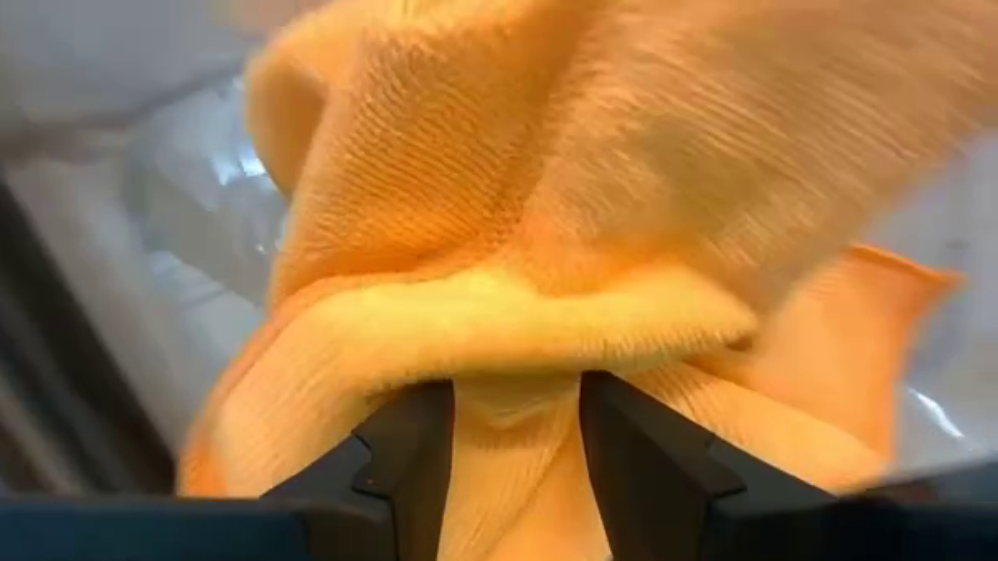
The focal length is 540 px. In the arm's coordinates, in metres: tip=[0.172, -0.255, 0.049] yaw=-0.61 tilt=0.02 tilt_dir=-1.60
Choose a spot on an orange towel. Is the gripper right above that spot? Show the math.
Orange towel: pixel (510, 337)
Spot straight below the gripper: (523, 394)
Error right in the image: about -0.003 m
Error up in the image: about 0.017 m
Image right, in the arm's axes = (cos(yaw), sin(yaw)) = (cos(-0.61), sin(-0.61)) = (0.820, -0.573)
Image up, in the arm's axes = (-sin(yaw), cos(yaw)) = (0.573, 0.820)
Move = error right * image right + error up * image up = -0.003 * (0.820, -0.573) + 0.017 * (0.573, 0.820) = (0.007, 0.016) m
Goal = tip + move = (0.172, -0.255) + (0.007, 0.016) = (0.179, -0.239) m
Distance to move = sqrt(0.007^2 + 0.016^2) = 0.017 m
Lined up (within 0.02 m)? 0.017 < 0.02, so yes
